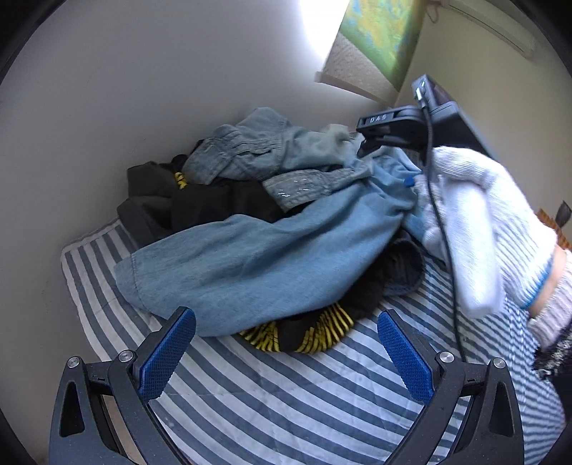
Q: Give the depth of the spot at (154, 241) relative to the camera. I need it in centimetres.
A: 21.5
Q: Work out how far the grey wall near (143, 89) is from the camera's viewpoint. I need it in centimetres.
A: 20.5
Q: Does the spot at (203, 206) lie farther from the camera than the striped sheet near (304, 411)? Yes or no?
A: yes
